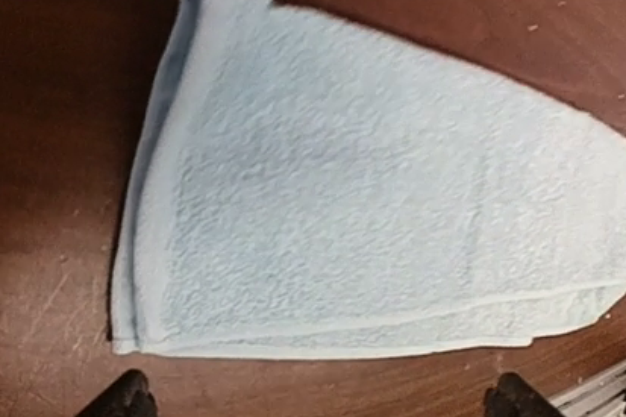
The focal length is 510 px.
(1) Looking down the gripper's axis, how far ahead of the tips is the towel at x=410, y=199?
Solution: ~15.7 centimeters
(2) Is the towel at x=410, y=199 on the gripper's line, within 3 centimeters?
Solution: no
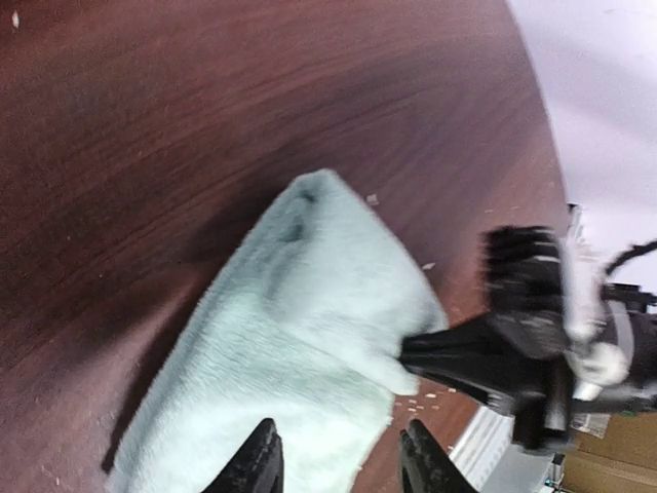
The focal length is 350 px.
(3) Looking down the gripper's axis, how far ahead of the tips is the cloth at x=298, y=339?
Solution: ~5.7 centimeters
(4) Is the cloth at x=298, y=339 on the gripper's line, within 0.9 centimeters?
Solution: no
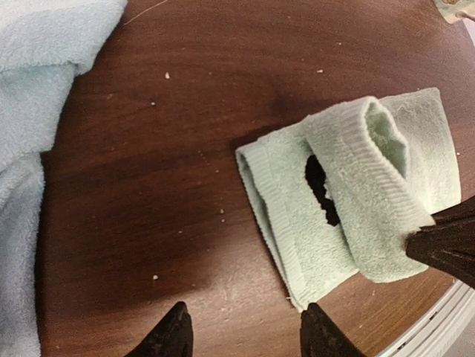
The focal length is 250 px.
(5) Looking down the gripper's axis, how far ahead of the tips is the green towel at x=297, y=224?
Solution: ~7.1 centimeters
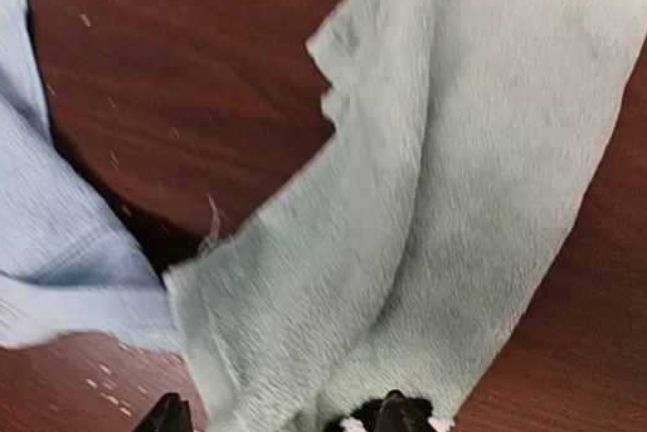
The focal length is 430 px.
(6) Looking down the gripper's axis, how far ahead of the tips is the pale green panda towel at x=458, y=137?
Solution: ~9.5 centimeters
